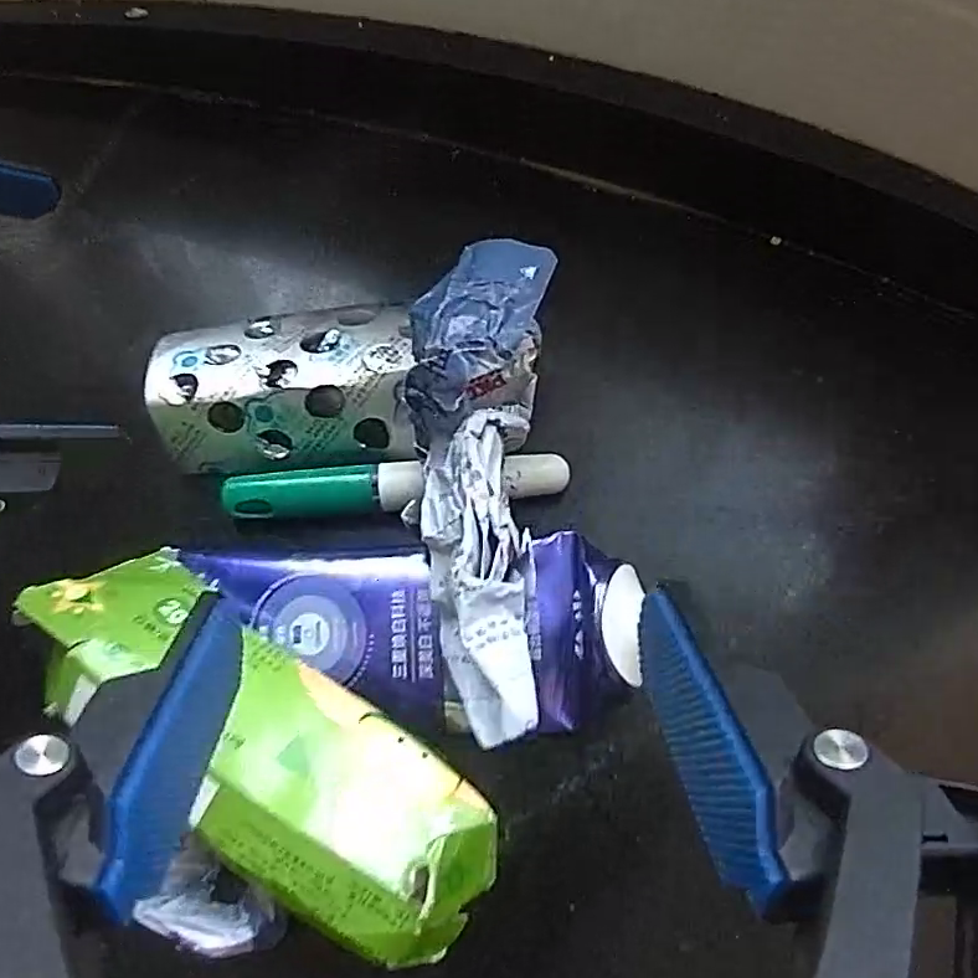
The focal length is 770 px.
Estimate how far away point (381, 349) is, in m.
0.215
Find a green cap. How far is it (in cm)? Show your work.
Position in the image: (297, 493)
Opposite edges: (221, 498), (376, 489)
Span in pixels = sqrt((376 - 221)**2 + (498 - 489)**2) = 155 px
Real span ~ 4.6 cm
Depth = focal length * real span / span in pixels = 770 * 4.6 / 155 = 22.9 cm
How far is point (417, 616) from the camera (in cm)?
18.7
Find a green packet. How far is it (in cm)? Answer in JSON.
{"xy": [324, 802], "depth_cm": 14.4}
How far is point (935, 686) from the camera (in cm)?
18.2
